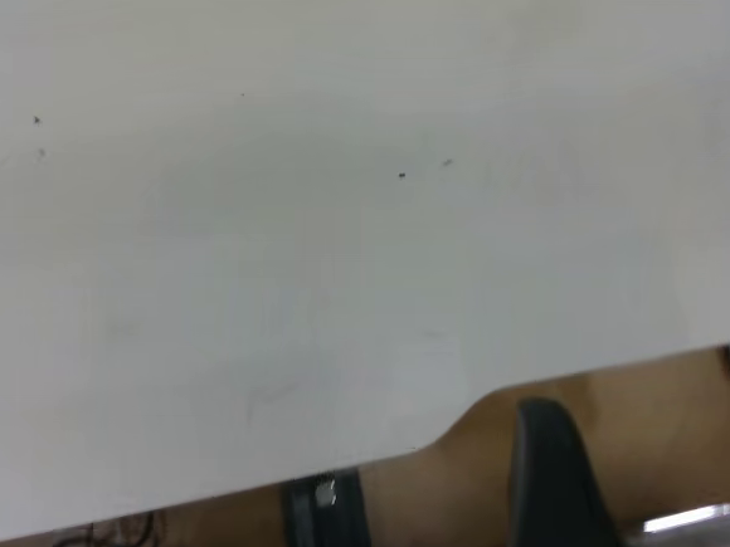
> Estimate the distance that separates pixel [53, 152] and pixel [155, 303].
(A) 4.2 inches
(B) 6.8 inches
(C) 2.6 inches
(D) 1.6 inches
(A) 4.2 inches
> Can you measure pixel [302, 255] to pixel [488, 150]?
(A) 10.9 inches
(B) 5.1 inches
(B) 5.1 inches
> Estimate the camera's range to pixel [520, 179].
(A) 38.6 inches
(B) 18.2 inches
(B) 18.2 inches
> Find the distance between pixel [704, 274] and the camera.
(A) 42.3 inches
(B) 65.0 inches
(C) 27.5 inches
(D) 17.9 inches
(D) 17.9 inches
